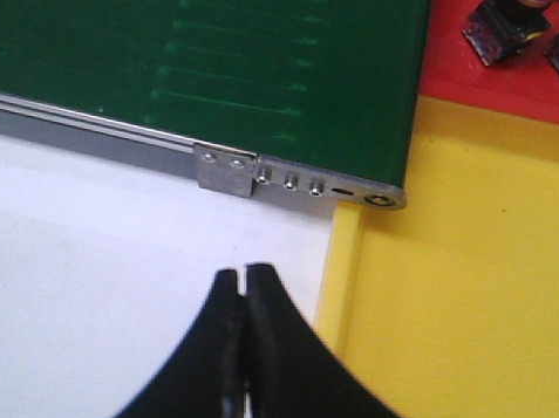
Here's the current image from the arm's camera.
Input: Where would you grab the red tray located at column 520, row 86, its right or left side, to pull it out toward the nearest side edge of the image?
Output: Right.
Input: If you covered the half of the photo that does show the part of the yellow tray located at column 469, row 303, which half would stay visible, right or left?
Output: Left.
